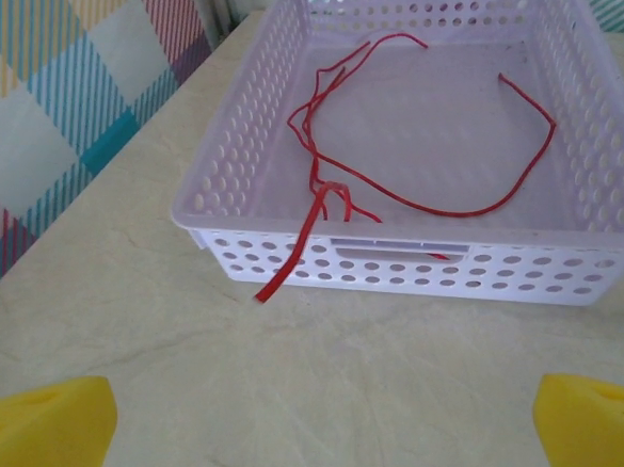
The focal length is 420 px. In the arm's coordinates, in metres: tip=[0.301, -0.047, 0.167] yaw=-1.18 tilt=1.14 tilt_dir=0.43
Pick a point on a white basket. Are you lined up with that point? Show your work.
White basket: pixel (425, 121)
Going straight down, the gripper lands: below the picture
Error right in the picture ~ 0.082 m
Error up in the picture ~ 0.284 m
Picture right, in the arm's axes = (cos(yaw), sin(yaw)) = (cos(-1.18), sin(-1.18)) = (0.381, -0.925)
Picture up, in the arm's axes = (-sin(yaw), cos(yaw)) = (0.925, 0.381)
Move = error right * picture right + error up * picture up = 0.082 * (0.381, -0.925) + 0.284 * (0.925, 0.381) = (0.294, 0.032) m
New position = tip + move = (0.301, -0.047) + (0.294, 0.032) = (0.595, -0.015) m
Distance to move = sqrt(0.294**2 + 0.032**2) = 0.296 m
Lined up (within 0.02 m)? 0.296 >= 0.02, so no
